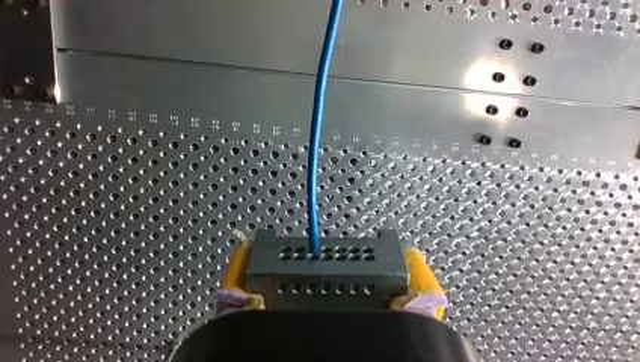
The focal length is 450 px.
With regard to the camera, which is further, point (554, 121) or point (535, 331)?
point (535, 331)

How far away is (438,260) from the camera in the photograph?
493 mm

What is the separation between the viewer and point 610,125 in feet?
1.470

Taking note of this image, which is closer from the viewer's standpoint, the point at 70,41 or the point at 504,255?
the point at 70,41

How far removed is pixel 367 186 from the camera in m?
0.466

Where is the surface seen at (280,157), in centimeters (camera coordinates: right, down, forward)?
(-4.2, -3.6, 45.5)

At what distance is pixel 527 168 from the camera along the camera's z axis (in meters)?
0.461

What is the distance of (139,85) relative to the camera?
0.432 metres

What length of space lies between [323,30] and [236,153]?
0.145 m

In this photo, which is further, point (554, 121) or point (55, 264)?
point (55, 264)

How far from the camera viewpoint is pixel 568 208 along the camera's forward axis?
0.477 m

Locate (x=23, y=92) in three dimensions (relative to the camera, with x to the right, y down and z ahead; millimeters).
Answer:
(-280, -95, 427)

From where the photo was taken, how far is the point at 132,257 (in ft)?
1.599

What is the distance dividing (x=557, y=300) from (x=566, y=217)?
0.327ft

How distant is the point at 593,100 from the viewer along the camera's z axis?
1.444 ft

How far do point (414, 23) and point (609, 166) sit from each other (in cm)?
24.7

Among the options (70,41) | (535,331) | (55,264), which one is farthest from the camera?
(535,331)

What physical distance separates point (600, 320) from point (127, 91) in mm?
563

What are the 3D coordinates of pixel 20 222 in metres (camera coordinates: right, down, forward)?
(-0.316, 0.030, 0.477)

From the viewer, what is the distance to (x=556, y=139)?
1.483ft

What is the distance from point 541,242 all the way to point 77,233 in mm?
491

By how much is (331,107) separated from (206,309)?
264 mm

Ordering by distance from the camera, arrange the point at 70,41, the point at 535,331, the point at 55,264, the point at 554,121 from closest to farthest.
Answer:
the point at 70,41, the point at 554,121, the point at 55,264, the point at 535,331
